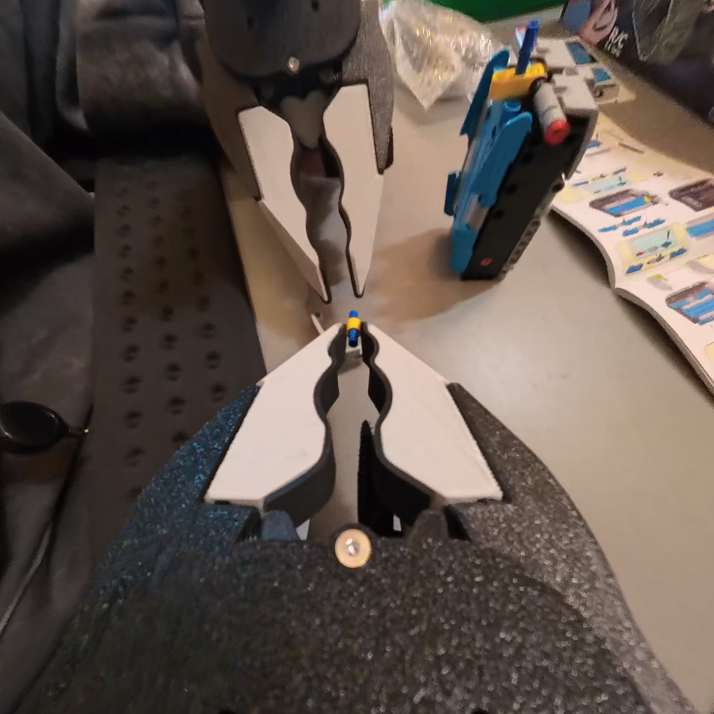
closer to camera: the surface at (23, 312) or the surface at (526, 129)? the surface at (526, 129)
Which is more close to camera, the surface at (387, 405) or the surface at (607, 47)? the surface at (387, 405)
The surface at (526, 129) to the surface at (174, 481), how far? 18.4 centimeters
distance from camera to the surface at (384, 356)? 10.8 centimeters
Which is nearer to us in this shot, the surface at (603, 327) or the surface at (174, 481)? the surface at (174, 481)
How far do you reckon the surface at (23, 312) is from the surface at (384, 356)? 29.4 centimeters
